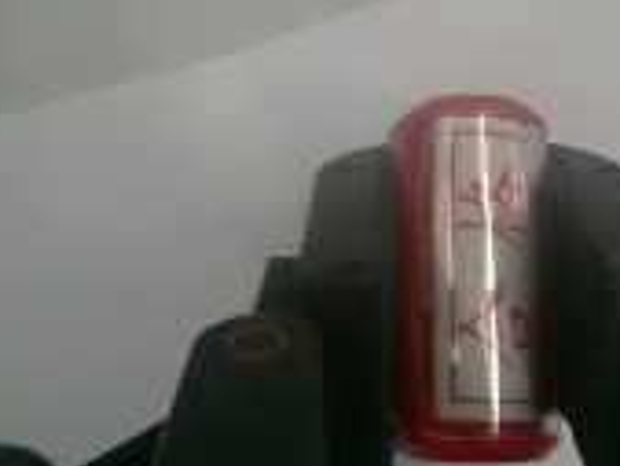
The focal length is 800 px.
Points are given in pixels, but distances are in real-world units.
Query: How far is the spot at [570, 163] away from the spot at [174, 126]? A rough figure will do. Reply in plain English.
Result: roughly 7 centimeters
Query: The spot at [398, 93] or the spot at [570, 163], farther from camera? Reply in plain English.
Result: I'd go with the spot at [398, 93].
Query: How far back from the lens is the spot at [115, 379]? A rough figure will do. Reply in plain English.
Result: Close to 13 centimeters.
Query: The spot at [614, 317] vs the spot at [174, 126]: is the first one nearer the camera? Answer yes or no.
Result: Yes
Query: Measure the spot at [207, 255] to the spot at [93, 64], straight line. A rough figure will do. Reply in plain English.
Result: Roughly 4 centimeters.
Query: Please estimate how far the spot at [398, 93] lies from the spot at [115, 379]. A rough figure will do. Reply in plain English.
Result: It's about 7 centimeters.
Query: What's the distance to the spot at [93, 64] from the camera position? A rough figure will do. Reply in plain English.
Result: It's about 14 centimeters away.
